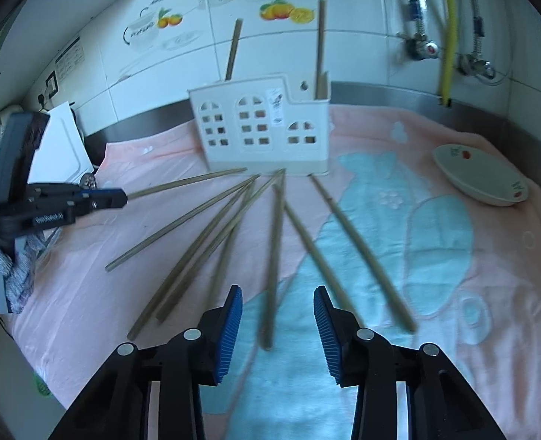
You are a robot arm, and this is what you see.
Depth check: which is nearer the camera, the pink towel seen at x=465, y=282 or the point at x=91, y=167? Measured from the camera, the closer of the pink towel seen at x=465, y=282 and the point at x=91, y=167 is the pink towel seen at x=465, y=282.
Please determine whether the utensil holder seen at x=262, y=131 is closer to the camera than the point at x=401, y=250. no
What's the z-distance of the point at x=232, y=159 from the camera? In this image, the depth of the point at x=232, y=159 is roughly 32.5 centimeters.
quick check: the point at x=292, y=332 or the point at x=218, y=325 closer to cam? In the depth comparison of the point at x=292, y=332 and the point at x=218, y=325, the closer one is the point at x=218, y=325.
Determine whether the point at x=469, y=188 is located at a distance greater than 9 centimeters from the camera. yes
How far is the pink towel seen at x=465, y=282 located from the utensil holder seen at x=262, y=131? The real-world distance between the pink towel seen at x=465, y=282 and the utensil holder seen at x=262, y=131 is approximately 28.9 centimeters.
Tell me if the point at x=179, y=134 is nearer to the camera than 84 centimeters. yes
